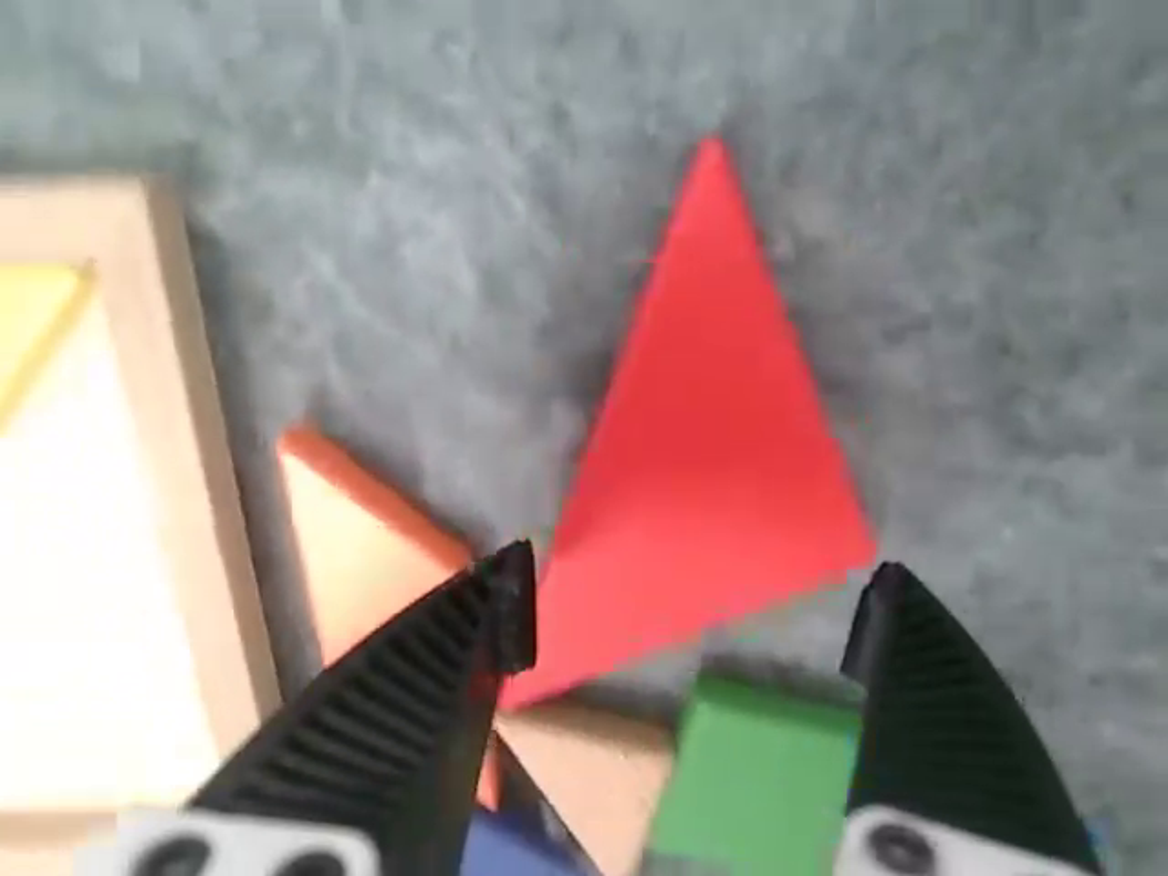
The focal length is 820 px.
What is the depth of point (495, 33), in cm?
11.3
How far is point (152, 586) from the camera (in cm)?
14.0
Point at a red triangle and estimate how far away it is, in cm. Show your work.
Location: (712, 440)
Endpoints: (594, 418), (868, 524)
Size in the image = √((868 - 594)² + (524 - 418)²) = 294 px
Physical size ≈ 4.8 cm
Depth = focal length × physical size / size in the image = 820 × 4.8 / 294 = 13.4 cm
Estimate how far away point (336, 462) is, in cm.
13.2
